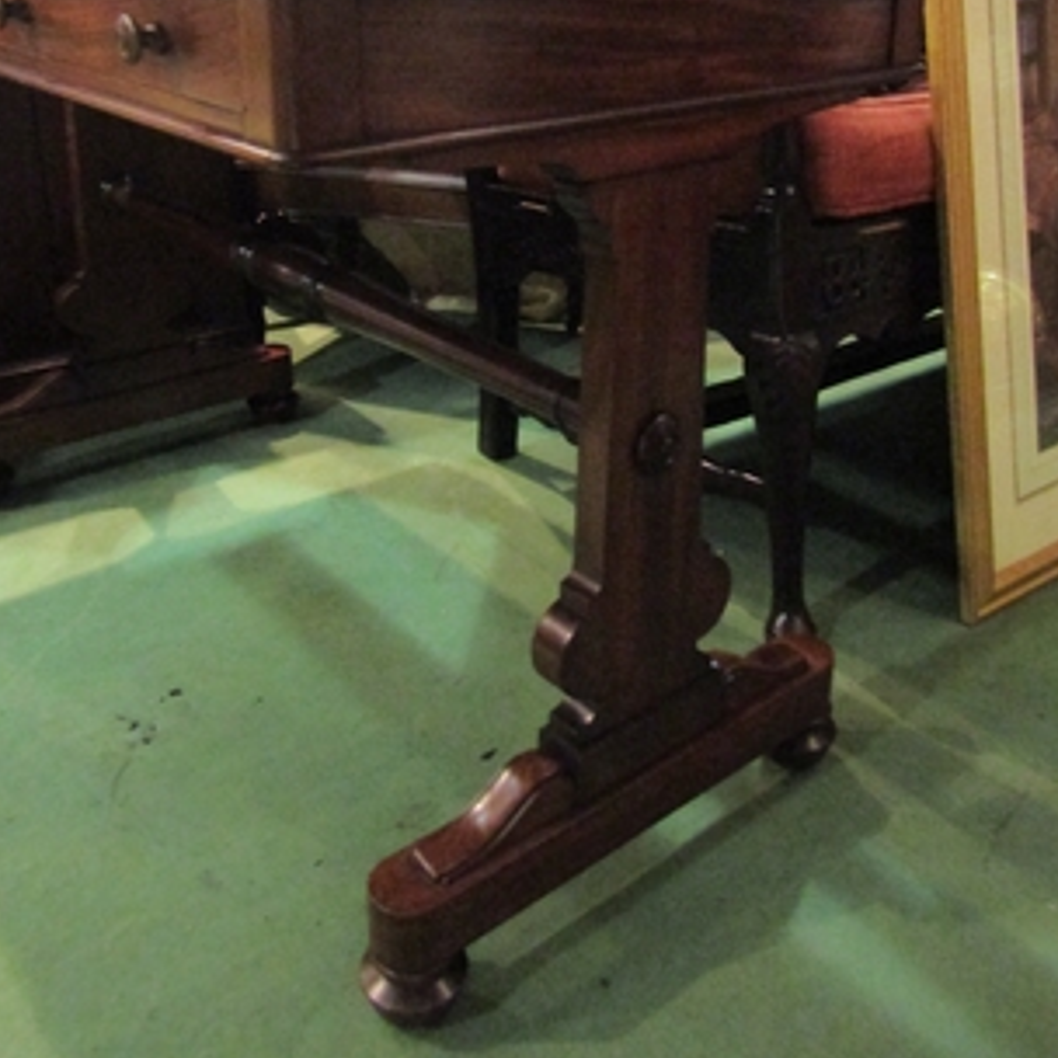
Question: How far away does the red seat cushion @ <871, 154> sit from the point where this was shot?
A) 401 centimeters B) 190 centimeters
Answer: B

